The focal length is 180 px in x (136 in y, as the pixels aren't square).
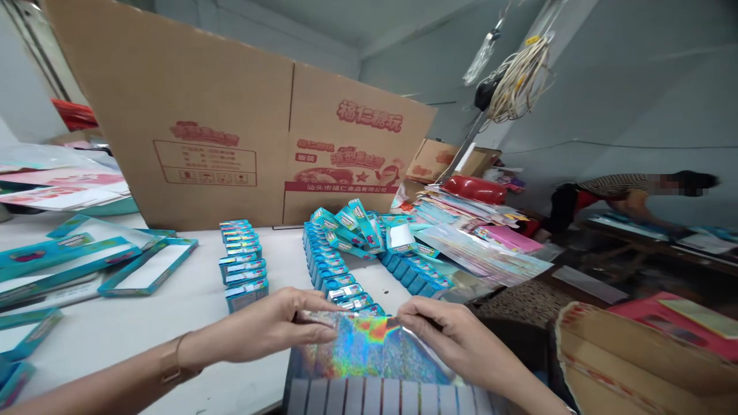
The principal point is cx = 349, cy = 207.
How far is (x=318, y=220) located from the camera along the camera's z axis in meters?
0.551

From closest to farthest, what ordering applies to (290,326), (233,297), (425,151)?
(290,326)
(233,297)
(425,151)

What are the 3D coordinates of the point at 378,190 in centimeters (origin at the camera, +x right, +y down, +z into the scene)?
(14.1, -10.7, 87.3)

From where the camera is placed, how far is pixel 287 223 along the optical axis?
793 mm

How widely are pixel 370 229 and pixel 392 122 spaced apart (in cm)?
52.7

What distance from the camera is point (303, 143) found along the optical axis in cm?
60.2

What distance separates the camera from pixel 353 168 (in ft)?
2.437

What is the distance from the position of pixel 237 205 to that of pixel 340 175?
0.448 meters

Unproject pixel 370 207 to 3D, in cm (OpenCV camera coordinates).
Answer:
(11.4, 0.4, 96.3)

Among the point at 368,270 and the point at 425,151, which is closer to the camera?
the point at 368,270

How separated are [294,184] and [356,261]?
0.445m

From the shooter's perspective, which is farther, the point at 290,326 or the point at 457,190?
the point at 457,190

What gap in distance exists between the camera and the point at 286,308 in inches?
7.42

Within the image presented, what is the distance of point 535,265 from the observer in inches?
22.32

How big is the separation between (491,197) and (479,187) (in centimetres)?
7.3

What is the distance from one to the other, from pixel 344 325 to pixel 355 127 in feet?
2.270

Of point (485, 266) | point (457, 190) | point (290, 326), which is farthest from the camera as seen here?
point (457, 190)

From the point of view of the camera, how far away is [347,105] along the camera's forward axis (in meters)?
0.572

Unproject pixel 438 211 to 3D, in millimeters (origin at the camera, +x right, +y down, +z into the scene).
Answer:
(445, 29, 889)

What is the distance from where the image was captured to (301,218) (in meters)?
0.807

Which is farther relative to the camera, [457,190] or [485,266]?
[457,190]

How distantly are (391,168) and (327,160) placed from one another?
0.309m

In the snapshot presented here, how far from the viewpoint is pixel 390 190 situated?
0.905m
